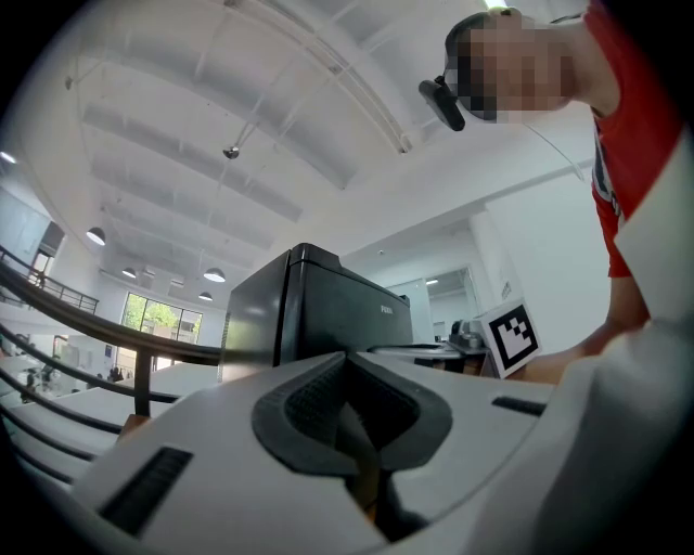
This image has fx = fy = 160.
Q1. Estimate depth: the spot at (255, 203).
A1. Close to 314.6 cm.

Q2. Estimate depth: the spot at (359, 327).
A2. Close to 25.2 cm.

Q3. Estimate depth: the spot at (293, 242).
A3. Close to 357.8 cm.

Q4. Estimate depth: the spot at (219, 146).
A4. Close to 191.1 cm.

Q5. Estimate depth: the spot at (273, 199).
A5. Close to 320.2 cm.

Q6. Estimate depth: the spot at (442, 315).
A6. Close to 526.3 cm.

